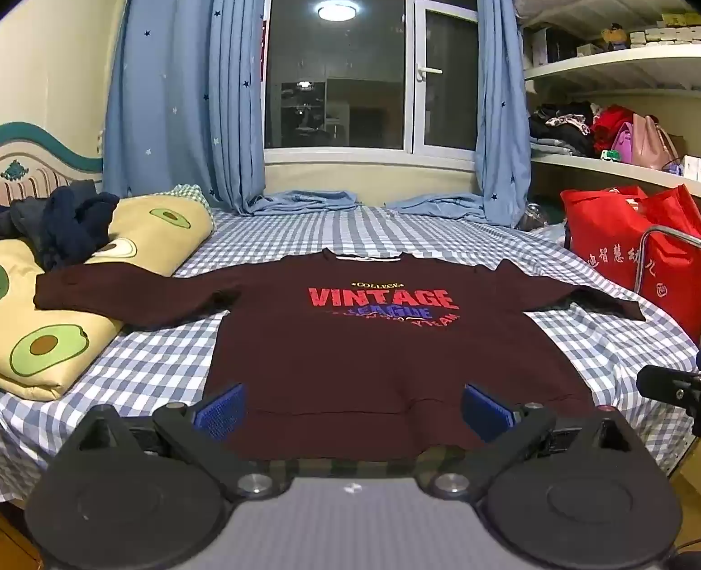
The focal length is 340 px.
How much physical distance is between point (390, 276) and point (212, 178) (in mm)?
1198

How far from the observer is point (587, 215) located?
833 mm

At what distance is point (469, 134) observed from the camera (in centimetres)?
171.4

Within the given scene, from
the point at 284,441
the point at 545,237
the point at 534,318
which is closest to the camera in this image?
the point at 284,441

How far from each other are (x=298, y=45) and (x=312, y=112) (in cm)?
43.4

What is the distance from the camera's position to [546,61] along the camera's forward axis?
127.0 centimetres

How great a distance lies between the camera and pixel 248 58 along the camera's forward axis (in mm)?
1247

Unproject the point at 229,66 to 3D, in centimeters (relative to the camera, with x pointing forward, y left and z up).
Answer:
(124.1, 55.8, 101.9)

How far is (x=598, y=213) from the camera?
786 mm

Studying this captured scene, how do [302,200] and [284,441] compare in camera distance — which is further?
[302,200]

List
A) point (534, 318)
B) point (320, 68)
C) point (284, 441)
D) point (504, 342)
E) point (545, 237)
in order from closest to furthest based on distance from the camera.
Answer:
point (284, 441), point (504, 342), point (534, 318), point (545, 237), point (320, 68)

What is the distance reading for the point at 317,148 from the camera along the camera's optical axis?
1656 mm

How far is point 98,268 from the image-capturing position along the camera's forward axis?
507mm

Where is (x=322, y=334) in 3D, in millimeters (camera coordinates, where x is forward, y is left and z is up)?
(480, 41, -71)

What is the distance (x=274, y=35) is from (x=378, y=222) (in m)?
1.280

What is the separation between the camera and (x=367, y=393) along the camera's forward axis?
0.372 m

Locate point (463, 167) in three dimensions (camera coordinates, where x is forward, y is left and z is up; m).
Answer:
(1.700, -0.616, 0.653)

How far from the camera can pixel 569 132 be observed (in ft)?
3.863

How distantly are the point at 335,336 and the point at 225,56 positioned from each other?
4.851 ft

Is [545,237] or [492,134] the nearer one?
[545,237]

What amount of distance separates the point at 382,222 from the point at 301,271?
0.692m

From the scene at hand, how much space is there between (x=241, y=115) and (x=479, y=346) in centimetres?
141.2
